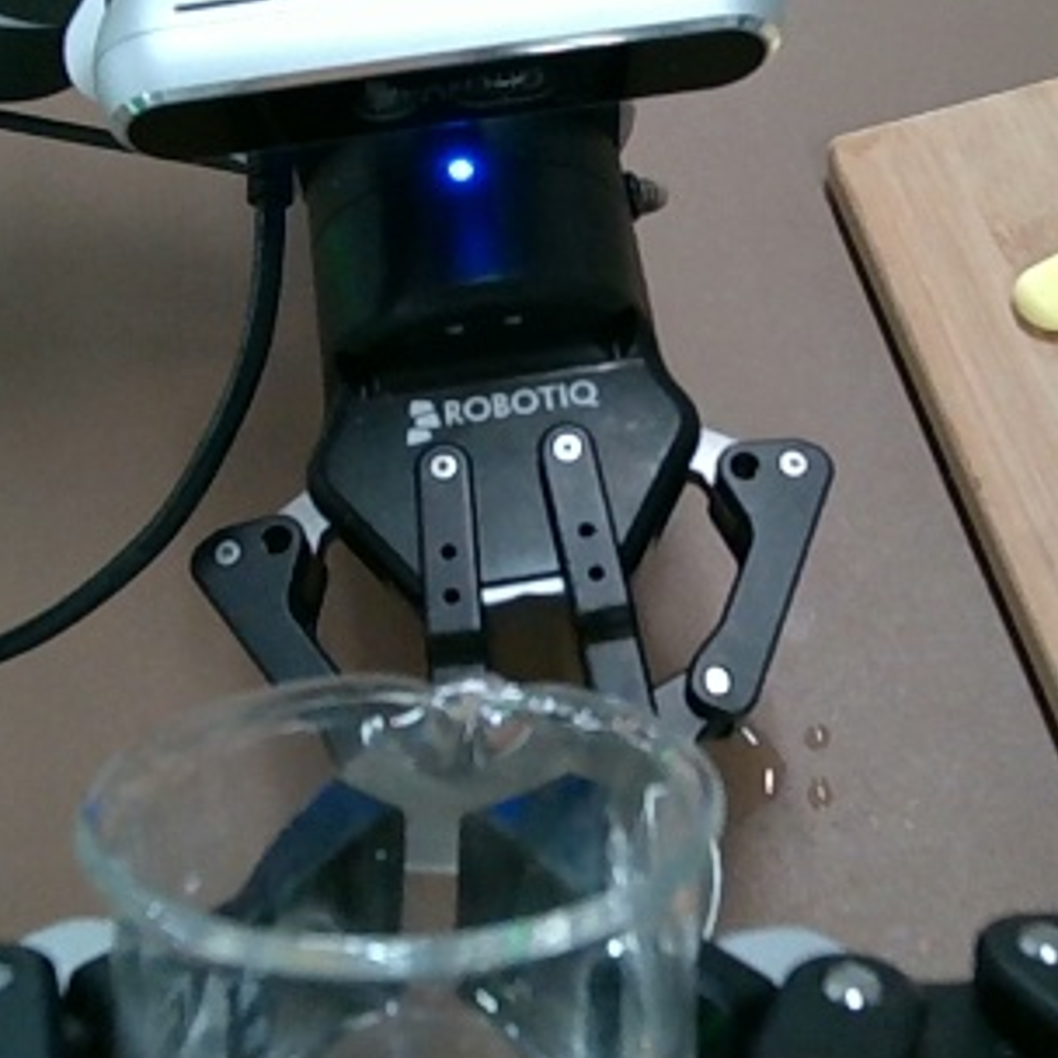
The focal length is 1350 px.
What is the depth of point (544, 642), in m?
0.257
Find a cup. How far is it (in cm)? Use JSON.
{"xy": [415, 906], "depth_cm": 13.9}
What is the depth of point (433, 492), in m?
0.262
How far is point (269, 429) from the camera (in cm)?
42.7
